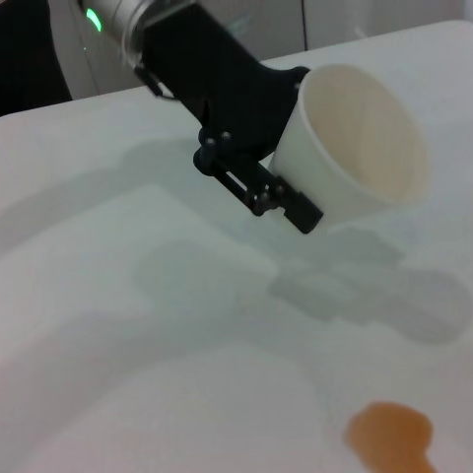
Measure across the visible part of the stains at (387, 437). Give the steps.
Physical size: about 4.7 cm
Edges: (344, 437), (432, 437)
Size in pixels = 432 - 344 = 88 px
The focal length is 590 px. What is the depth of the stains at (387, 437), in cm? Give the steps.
Distance from the camera = focal length * physical size / size in pixels = 590 * 4.7 / 88 = 31.5 cm
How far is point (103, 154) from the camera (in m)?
0.610
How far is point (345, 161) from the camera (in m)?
0.343
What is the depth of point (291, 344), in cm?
38.8
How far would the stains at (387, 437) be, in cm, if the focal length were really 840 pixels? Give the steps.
Distance from the camera = focal length * physical size / size in pixels = 840 * 4.7 / 88 = 44.9 cm
